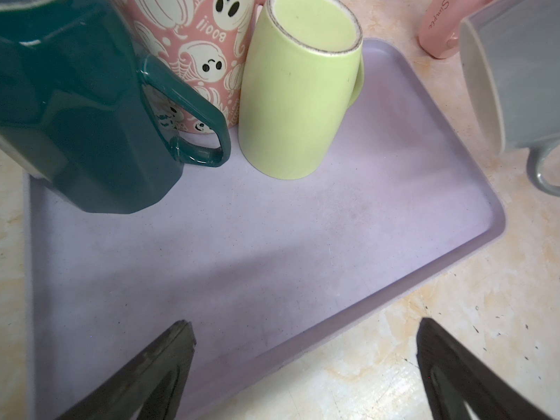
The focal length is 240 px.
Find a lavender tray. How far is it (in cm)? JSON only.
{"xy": [269, 260], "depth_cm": 17.4}
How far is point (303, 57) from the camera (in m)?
0.123
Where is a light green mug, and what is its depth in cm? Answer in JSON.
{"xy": [304, 64], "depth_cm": 12.5}
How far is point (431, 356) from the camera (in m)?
0.082
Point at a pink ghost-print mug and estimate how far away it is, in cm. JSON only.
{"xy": [197, 34], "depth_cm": 13.1}
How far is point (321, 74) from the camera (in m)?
0.129
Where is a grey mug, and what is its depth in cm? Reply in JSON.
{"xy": [547, 56], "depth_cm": 11.3}
